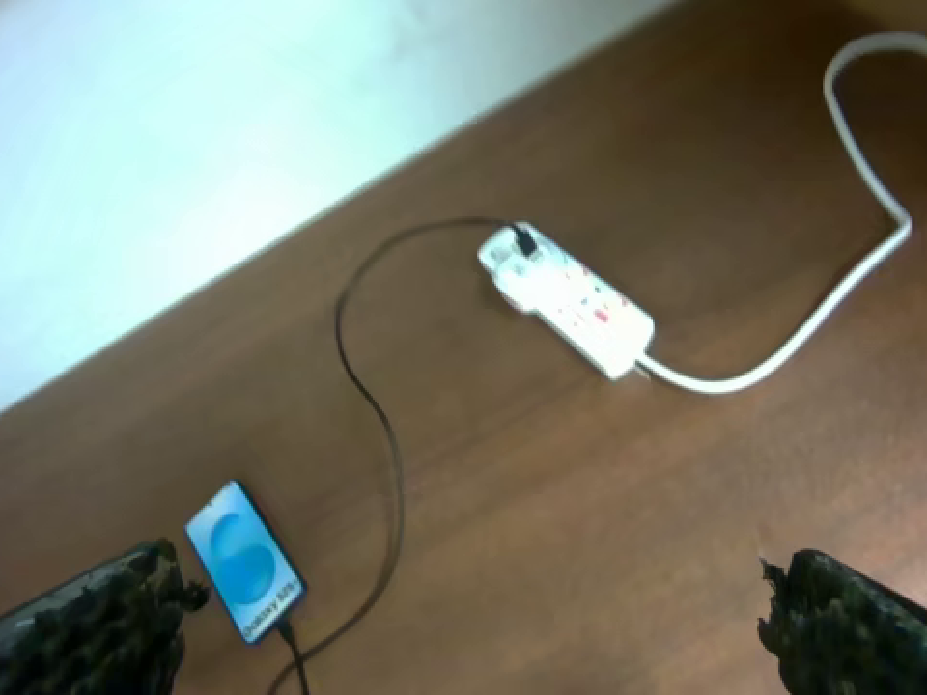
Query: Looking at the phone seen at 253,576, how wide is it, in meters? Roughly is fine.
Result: Around 0.07 m across.
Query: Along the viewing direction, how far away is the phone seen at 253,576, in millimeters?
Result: The camera is 597 mm from the phone seen at 253,576.
